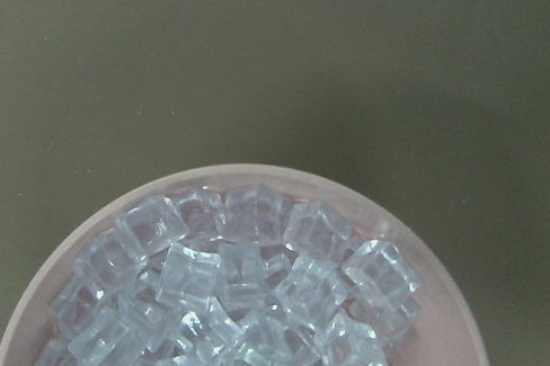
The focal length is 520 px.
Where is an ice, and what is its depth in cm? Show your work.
Pixel: (148, 229)
Opposite edges: (122, 243), (177, 209)
Apparent span = √((177 - 122)² + (243 - 209)²) = 65 px
Real span ≈ 2.7 cm
Depth = focal length · real span / apparent span = 520 · 2.7 / 65 = 21.6 cm
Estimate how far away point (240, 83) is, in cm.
31.1
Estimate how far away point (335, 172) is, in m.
0.308
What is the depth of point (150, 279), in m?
0.230
